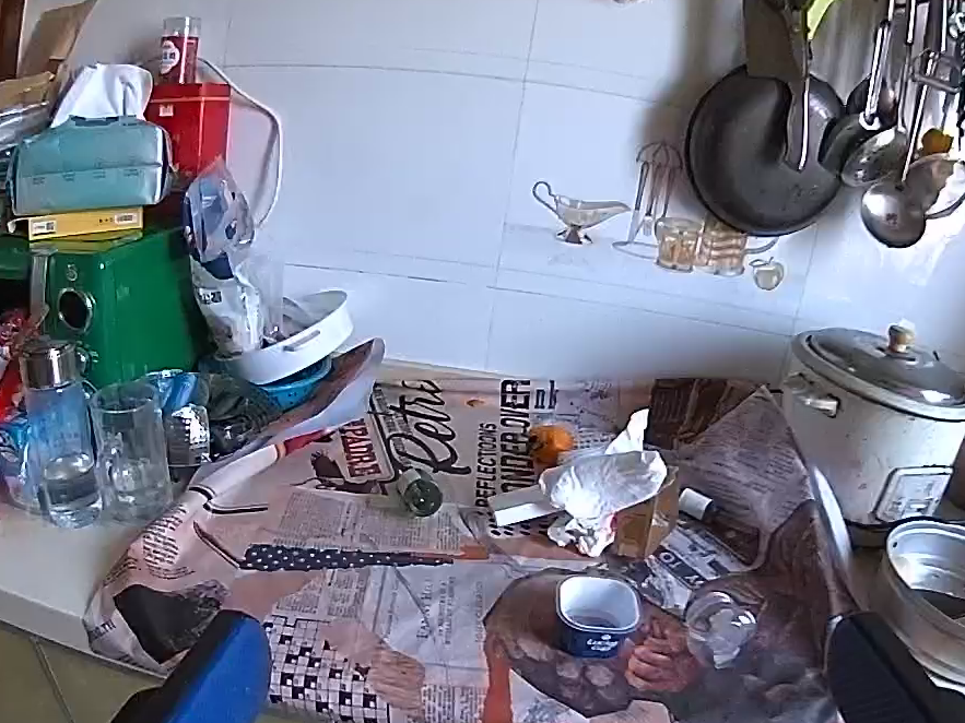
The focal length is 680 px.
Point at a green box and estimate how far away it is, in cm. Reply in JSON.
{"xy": [122, 313], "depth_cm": 64.2}
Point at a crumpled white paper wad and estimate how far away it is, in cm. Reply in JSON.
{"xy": [602, 488], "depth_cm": 67.5}
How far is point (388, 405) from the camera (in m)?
0.932
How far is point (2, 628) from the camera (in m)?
0.497
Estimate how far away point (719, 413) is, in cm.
98.2
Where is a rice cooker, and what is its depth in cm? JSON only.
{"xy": [880, 422], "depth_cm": 68.0}
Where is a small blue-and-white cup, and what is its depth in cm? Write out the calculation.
Location: (595, 616)
Edges: (557, 617), (642, 617)
Apparent span = 642 − 557 = 85 px
True span ≈ 7.2 cm
Depth = focal length × true span ÷ apparent span = 680 × 7.2 ÷ 85 = 57.6 cm
